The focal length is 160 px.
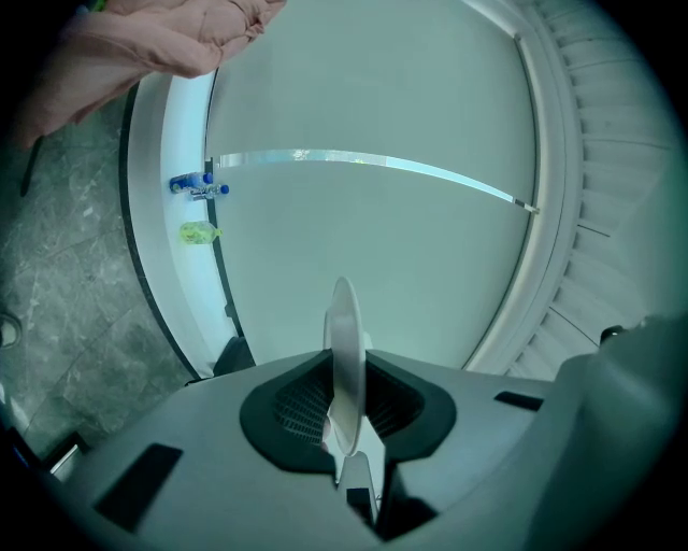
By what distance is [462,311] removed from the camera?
1045 millimetres

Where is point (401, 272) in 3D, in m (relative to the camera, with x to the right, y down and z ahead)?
(0.311, 0.005, 0.844)

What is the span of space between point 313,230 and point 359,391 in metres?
0.693

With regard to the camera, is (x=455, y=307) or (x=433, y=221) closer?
(x=433, y=221)

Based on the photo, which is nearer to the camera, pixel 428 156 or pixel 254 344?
pixel 428 156

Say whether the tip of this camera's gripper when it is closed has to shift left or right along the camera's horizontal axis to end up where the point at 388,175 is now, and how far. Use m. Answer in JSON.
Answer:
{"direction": "right", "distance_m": 0.192}

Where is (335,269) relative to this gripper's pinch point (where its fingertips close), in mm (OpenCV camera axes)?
(-46, -65, 683)

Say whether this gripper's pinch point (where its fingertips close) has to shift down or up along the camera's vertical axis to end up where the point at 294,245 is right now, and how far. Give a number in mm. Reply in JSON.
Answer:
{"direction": "up", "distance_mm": 173}

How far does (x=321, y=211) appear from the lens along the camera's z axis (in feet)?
2.236

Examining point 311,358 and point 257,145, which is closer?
point 311,358

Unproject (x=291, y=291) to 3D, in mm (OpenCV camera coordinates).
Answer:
(-266, 99, 809)

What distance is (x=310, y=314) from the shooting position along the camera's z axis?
0.875 meters

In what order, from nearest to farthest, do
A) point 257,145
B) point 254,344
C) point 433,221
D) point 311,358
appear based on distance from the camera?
point 311,358, point 257,145, point 433,221, point 254,344

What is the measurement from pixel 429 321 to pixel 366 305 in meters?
0.509

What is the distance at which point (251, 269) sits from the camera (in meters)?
0.745

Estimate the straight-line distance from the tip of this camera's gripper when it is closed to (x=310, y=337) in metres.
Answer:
0.920

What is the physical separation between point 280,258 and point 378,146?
67.8 cm

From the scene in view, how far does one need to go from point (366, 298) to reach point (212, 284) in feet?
2.848

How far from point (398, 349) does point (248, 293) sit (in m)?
1.055

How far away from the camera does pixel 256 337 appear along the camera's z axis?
0.895 meters

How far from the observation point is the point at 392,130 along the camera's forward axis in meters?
0.566

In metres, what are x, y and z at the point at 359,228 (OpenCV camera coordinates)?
(0.073, -0.199, 0.729)

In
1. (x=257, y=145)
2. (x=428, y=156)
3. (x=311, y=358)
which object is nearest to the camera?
(x=311, y=358)

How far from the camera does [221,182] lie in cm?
58.0

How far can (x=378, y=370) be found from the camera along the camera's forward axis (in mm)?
77

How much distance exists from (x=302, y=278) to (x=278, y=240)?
21.5 cm

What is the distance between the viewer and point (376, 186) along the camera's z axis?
2.174 feet
